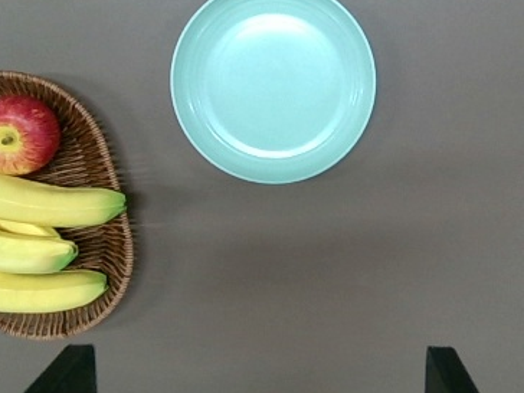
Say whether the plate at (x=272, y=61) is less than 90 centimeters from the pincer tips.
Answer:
yes
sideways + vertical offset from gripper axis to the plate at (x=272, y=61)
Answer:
left: 1.5 centimeters; up: 11.3 centimeters
